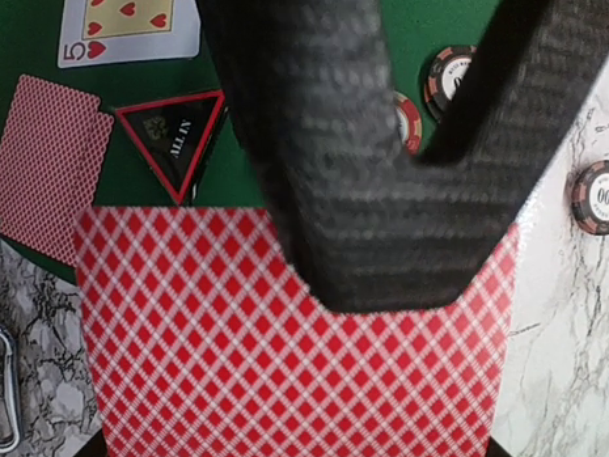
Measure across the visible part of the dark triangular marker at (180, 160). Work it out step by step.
True size ≈ 5.1 cm
Edge pixels: (168, 99), (189, 199)
Size in pixels = √((189 - 168)² + (199 - 99)²) = 102 px
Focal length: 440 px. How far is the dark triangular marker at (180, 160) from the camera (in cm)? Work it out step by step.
Distance from the camera = focal length × true size / size in pixels = 440 × 5.1 / 102 = 22.0 cm
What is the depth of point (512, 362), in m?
0.21
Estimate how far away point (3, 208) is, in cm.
23.3
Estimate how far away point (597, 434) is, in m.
0.21
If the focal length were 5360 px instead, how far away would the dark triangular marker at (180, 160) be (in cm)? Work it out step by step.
Distance from the camera = focal length × true size / size in pixels = 5360 × 5.1 / 102 = 268.0 cm
